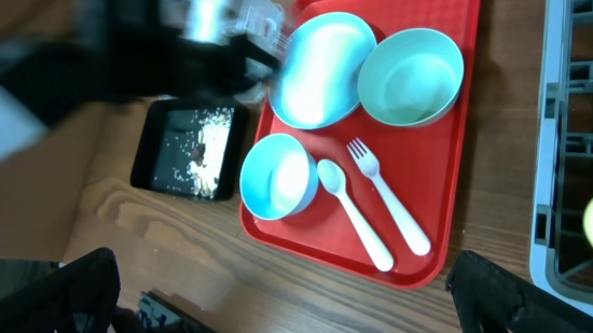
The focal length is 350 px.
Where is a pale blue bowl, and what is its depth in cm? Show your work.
Location: (413, 67)
Opposite edges: (411, 29), (411, 126)
Size in the image = 126 - 29 = 97 px
Physical size: about 11.5 cm
Depth = focal length * physical size / size in the image = 350 * 11.5 / 97 = 41.5 cm
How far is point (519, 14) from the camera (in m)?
0.389
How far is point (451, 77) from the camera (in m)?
0.407
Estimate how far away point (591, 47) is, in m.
0.340
